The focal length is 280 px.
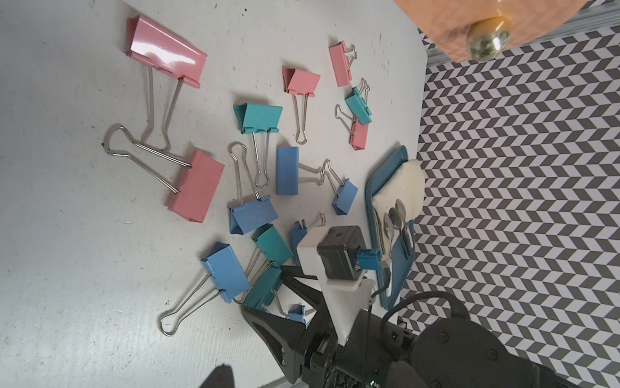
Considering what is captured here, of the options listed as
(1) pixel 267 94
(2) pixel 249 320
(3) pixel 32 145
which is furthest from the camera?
(1) pixel 267 94

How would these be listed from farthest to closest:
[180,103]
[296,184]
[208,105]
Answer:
[296,184]
[208,105]
[180,103]

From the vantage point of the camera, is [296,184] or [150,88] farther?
[296,184]

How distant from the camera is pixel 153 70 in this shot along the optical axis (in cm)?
21.0

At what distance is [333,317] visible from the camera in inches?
9.00

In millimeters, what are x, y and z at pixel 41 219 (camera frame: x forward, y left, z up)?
(158, 159, -14)

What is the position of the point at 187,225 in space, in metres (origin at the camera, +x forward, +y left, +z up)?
(0.237, 0.106, -0.026)

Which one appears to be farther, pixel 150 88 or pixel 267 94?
pixel 267 94

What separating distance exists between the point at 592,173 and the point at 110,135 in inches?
34.56

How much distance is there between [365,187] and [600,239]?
0.518 metres

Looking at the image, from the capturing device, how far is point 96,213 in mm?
181

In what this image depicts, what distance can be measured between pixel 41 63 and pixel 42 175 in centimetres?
6.0

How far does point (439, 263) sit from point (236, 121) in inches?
27.87

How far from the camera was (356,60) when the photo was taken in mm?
490

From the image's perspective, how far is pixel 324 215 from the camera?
16.87 inches

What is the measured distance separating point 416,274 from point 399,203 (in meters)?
0.263

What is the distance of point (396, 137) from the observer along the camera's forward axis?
674 mm

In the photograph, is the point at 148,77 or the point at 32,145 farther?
the point at 148,77

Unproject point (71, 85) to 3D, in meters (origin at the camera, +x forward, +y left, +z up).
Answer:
(0.169, 0.147, 0.062)

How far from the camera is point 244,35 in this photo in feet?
0.931

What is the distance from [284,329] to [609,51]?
0.896 m

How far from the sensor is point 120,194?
192mm

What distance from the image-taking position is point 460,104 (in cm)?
82.0
